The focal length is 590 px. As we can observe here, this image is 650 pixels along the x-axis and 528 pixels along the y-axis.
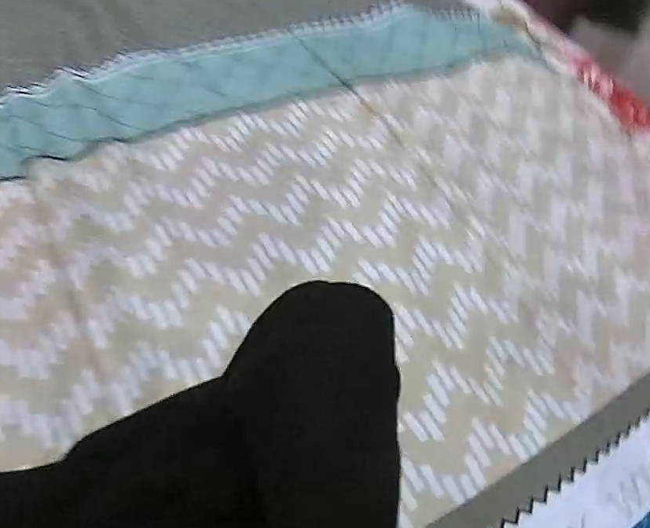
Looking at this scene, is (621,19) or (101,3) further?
(621,19)

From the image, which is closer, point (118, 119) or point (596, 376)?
point (596, 376)

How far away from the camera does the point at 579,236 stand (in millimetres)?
310

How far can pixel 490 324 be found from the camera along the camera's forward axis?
0.253m

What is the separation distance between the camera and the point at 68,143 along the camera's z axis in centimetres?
28.4

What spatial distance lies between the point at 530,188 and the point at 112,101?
241 millimetres

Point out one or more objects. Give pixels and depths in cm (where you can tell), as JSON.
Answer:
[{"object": "chevron quilt", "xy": [151, 291], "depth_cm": 23.4}, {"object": "black pants", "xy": [324, 401]}]

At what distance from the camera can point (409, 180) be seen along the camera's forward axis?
0.303m

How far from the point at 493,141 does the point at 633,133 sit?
16.4cm

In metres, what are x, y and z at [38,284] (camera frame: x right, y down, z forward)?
(-0.120, 0.004, 0.227)

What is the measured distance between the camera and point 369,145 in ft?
1.040

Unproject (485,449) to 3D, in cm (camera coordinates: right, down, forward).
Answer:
(6.3, 7.0, 21.4)

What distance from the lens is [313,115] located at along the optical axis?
1.075 feet

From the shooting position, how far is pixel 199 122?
1.015ft

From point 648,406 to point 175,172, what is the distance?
261 mm

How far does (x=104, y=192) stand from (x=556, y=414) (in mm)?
229

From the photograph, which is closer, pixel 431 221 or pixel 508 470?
pixel 508 470

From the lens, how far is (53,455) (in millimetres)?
183
